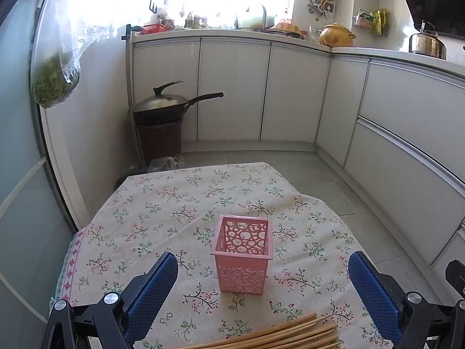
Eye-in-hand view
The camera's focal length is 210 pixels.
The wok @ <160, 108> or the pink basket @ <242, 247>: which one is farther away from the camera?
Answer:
The wok.
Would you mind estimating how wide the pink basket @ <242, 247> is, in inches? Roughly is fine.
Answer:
3 in.
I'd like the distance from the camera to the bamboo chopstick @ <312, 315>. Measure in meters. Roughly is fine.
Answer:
0.28 m.
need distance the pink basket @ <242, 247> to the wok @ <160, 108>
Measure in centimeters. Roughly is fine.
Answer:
79 cm.
